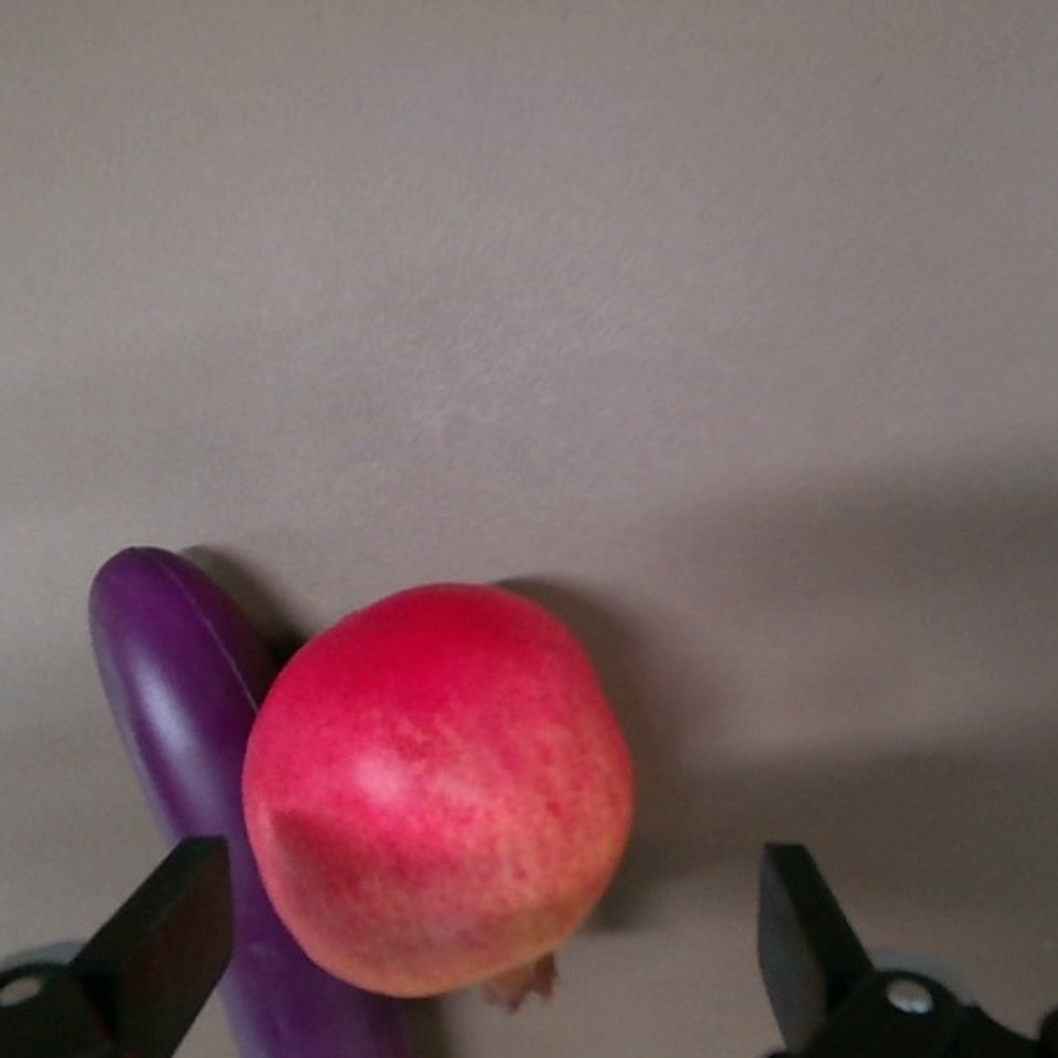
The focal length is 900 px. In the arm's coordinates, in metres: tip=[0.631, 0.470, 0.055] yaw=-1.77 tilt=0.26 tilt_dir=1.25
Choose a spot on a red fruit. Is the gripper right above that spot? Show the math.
Red fruit: at (435, 789)
Where the gripper would land: (502, 863)
Offset right in the picture ~ -0.007 m
Offset up in the picture ~ 0.019 m
Picture right, in the arm's axes = (cos(yaw), sin(yaw)) = (cos(-1.77), sin(-1.77)) = (-0.198, -0.980)
Picture up, in the arm's axes = (-sin(yaw), cos(yaw)) = (0.980, -0.198)
Move = offset right * picture right + offset up * picture up = -0.007 * (-0.198, -0.980) + 0.019 * (0.980, -0.198) = (0.020, 0.003) m
New position = tip + move = (0.631, 0.470) + (0.020, 0.003) = (0.651, 0.473) m
Length of the move = sqrt(0.020**2 + 0.003**2) = 0.02022 m
Lined up (within 0.02 m)? 0.02022 >= 0.02, so no
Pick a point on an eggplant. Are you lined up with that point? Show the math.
Eggplant: at (184, 675)
Where the gripper would land: (502, 863)
Offset right in the picture ~ -0.080 m
Offset up in the picture ~ 0.027 m
Picture right, in the arm's axes = (cos(yaw), sin(yaw)) = (cos(-1.77), sin(-1.77)) = (-0.198, -0.980)
Picture up, in the arm's axes = (-sin(yaw), cos(yaw)) = (0.980, -0.198)
Move = offset right * picture right + offset up * picture up = -0.080 * (-0.198, -0.980) + 0.027 * (0.980, -0.198) = (0.042, 0.073) m
New position = tip + move = (0.631, 0.470) + (0.042, 0.073) = (0.673, 0.543) m
Length of the move = sqrt(0.042**2 + 0.073**2) = 0.084 m
Lined up (within 0.02 m)? 0.084 >= 0.02, so no
